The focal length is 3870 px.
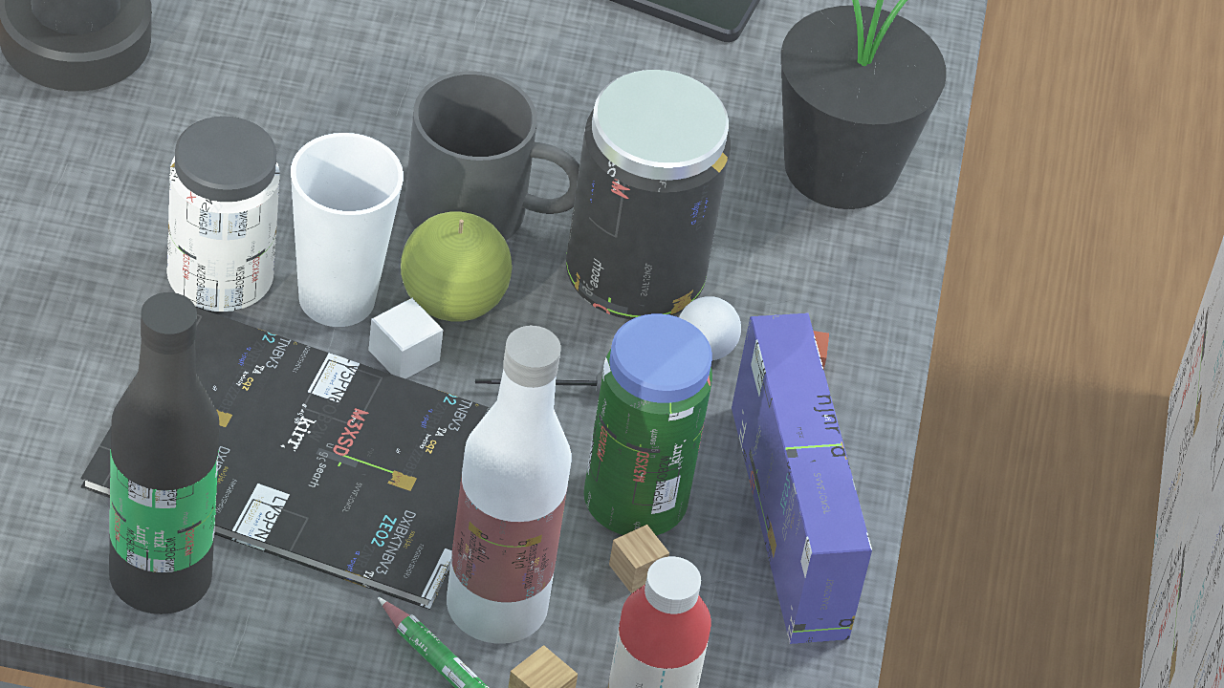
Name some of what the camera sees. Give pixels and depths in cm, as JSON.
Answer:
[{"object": "cup", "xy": [342, 224], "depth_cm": 231.2}]

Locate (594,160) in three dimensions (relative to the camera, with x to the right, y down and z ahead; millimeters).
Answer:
(-11, -111, 2343)

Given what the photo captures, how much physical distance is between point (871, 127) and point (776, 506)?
282 mm

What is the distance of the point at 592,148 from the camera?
2.346 meters

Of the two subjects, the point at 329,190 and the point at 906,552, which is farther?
the point at 906,552

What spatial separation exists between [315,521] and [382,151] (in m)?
0.233

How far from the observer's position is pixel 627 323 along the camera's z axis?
223.6 cm

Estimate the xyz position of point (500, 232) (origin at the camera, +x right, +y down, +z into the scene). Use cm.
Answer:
(-7.0, -7.0, 244.9)

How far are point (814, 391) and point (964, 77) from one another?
393 mm

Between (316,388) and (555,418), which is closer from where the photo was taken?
(555,418)

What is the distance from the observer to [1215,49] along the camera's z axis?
3647 mm

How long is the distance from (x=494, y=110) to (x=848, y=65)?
227mm

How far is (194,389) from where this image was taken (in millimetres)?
2125

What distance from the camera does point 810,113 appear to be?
96.07 inches

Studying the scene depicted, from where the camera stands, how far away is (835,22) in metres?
2.484

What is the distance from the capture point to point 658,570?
2.142 metres

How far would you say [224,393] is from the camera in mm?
2340

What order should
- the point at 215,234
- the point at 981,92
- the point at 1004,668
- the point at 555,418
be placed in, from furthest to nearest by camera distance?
the point at 981,92 → the point at 1004,668 → the point at 215,234 → the point at 555,418
